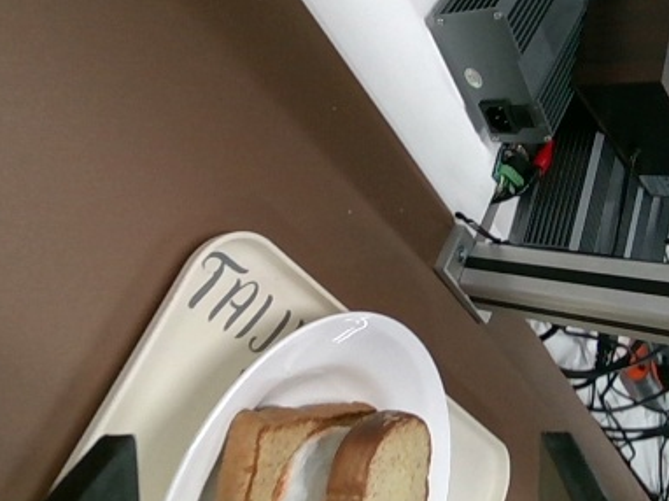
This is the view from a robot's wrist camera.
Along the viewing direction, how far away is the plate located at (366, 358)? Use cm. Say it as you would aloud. Thirty-nine centimetres
